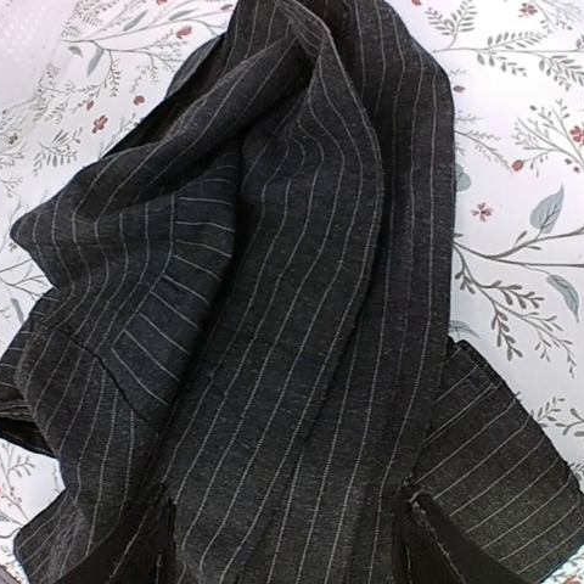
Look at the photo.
do i go right to grab the cloth near (x=232, y=349)? Answer yes or no. -> no
How far is it, along the gripper's heading, from the fingertips to the cloth near (x=232, y=349)? (in millimetres) Digits only. -> 95
